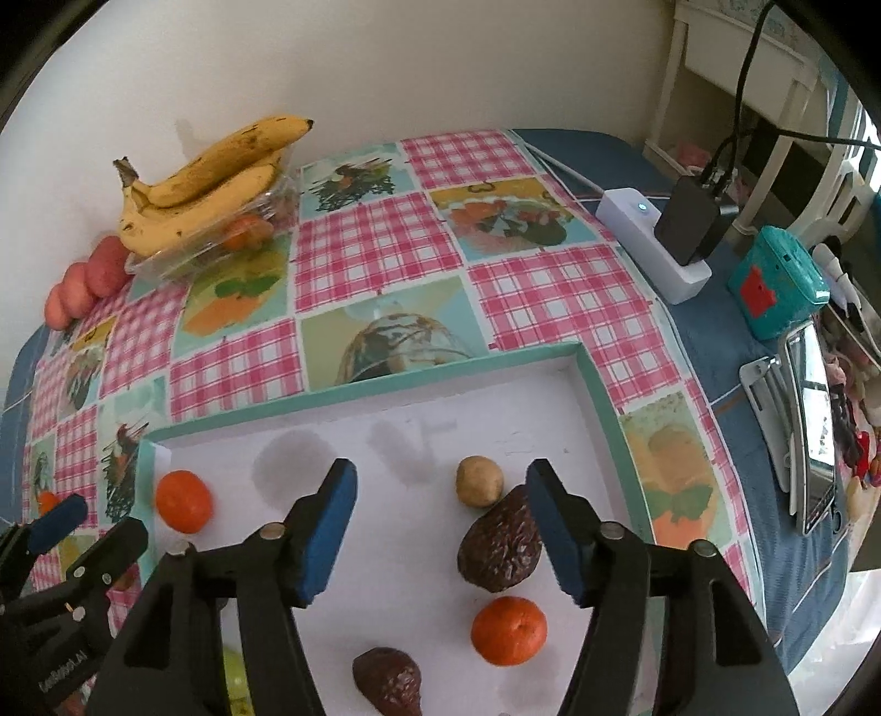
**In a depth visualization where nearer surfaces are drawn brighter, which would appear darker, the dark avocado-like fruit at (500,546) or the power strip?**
The power strip

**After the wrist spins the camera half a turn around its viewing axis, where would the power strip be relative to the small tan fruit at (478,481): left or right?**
Left

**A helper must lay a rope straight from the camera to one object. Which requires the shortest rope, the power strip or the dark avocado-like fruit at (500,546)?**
The dark avocado-like fruit

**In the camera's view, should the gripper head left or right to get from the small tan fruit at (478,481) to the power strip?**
Right

